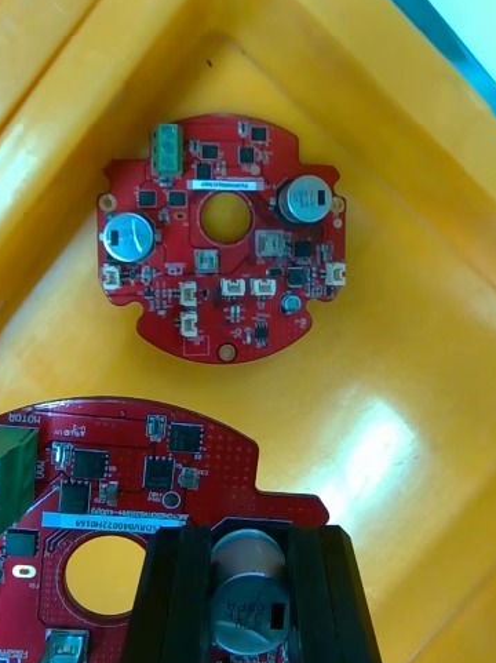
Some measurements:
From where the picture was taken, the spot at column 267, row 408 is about 0.232 m away.
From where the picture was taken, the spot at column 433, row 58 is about 0.134 m away.
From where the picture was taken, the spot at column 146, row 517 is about 0.120 m away.
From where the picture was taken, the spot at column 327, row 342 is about 0.227 m away.
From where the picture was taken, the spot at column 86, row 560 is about 0.241 m away.
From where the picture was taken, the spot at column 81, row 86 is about 0.124 m away.
